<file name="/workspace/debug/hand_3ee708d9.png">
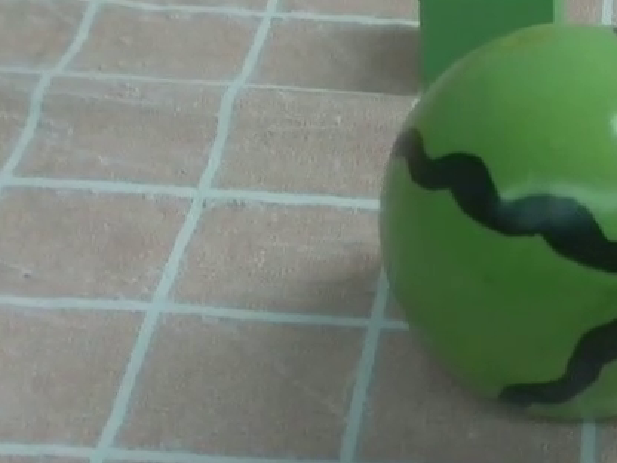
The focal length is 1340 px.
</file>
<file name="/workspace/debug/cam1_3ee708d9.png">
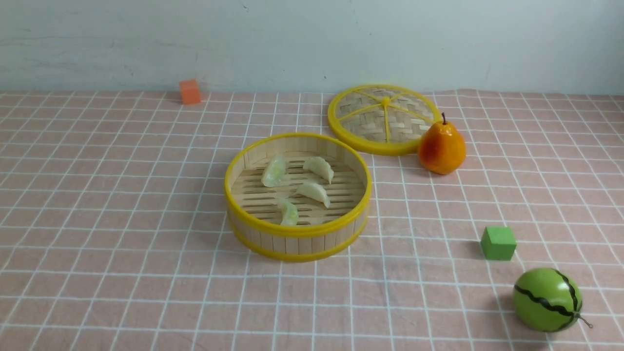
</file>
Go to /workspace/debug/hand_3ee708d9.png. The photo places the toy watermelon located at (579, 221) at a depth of 22.4 cm.
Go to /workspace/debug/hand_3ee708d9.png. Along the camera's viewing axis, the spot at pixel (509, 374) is 24.2 cm out.
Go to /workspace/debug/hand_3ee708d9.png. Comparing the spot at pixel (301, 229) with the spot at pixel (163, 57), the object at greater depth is the spot at pixel (163, 57).
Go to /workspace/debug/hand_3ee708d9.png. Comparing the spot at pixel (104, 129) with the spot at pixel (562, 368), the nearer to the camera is the spot at pixel (562, 368).
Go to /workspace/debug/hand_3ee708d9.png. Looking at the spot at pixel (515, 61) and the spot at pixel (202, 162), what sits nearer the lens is the spot at pixel (515, 61).
